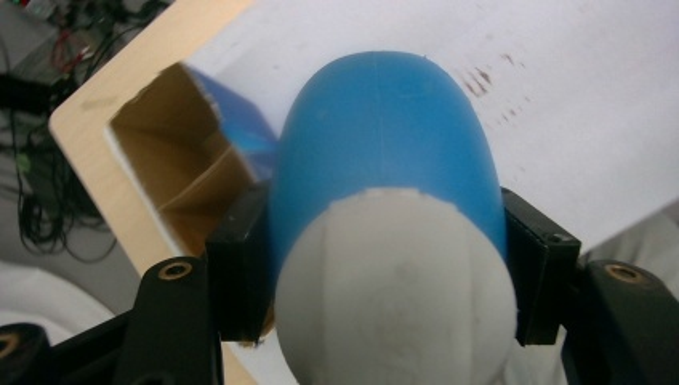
camera distance: the spot at (0, 279) less than the spot at (562, 50)? Answer yes or no. no
camera distance: the spot at (53, 18) less than the spot at (87, 177)? Answer yes or no. no
camera distance: the spot at (40, 103) less than the spot at (282, 56)? Answer yes or no. no
Estimate, in the real 3D scene, the distance from the spot at (0, 279) to the spot at (40, 103). Tell me briefly. approx 0.69 m
What's the z-distance of the spot at (95, 312) from the camera? Tell me briefly. I'd estimate 1.32 m.
Length of the straight line joining the spot at (282, 56) and the spot at (87, 177)? Tell me briefly. They're about 0.37 m apart.
Please estimate how far the spot at (95, 312) lies from the spot at (53, 18). Tell me briefly. approx 1.11 m
